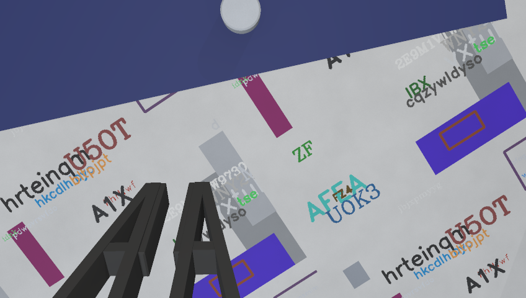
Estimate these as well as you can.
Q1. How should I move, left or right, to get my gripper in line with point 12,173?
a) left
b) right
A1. a

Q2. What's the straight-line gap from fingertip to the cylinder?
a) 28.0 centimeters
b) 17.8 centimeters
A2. a

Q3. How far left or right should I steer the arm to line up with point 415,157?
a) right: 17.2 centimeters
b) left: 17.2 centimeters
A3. a

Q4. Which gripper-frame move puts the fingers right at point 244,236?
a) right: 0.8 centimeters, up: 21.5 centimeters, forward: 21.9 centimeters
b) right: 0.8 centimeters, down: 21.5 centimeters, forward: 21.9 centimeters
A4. b

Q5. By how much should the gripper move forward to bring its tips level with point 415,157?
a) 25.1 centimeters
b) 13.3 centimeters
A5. a

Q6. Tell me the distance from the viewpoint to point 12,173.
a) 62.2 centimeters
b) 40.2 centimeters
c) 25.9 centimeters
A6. b

